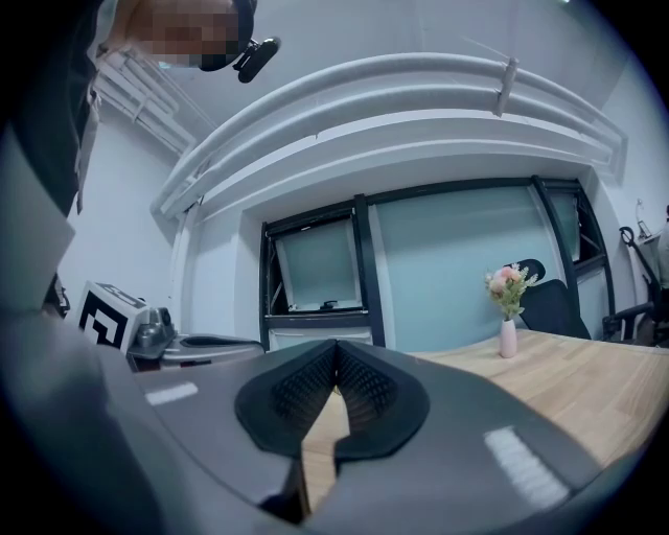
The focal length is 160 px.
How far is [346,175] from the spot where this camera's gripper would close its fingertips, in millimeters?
1077

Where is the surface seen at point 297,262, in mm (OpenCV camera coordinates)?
(-387, -19, 1495)

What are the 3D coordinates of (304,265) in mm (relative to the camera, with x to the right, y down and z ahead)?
(-311, 11, 1477)

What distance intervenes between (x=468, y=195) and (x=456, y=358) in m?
1.234

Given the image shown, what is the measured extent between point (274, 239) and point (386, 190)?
1093mm

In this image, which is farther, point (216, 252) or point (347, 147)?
point (216, 252)

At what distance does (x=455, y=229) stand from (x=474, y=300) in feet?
1.757

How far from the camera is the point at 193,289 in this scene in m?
1.276

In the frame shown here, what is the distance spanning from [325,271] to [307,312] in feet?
1.361

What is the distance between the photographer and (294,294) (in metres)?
1.534

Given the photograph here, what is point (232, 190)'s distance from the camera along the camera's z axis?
47.96 inches

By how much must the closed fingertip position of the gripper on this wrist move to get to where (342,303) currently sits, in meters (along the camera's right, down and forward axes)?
(0.051, 0.294, 1.277)

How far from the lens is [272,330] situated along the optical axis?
4.179 feet

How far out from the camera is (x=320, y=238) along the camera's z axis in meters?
1.409

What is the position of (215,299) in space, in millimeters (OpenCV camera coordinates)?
(-1007, 287, 1104)

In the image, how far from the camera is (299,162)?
1053 millimetres

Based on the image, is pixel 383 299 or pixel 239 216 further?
pixel 239 216

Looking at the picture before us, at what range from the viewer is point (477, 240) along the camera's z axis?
94.3cm

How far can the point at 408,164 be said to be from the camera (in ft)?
2.877

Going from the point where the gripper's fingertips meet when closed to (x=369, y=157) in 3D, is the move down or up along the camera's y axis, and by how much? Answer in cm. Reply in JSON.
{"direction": "up", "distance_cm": 78.3}

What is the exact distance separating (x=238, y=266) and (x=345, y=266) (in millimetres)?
875

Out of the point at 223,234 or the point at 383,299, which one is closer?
the point at 383,299

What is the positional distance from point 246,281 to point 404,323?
123.9 centimetres

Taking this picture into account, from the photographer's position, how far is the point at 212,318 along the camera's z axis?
107.9 cm

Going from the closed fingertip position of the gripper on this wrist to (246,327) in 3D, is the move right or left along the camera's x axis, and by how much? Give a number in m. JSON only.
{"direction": "left", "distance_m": 0.700}
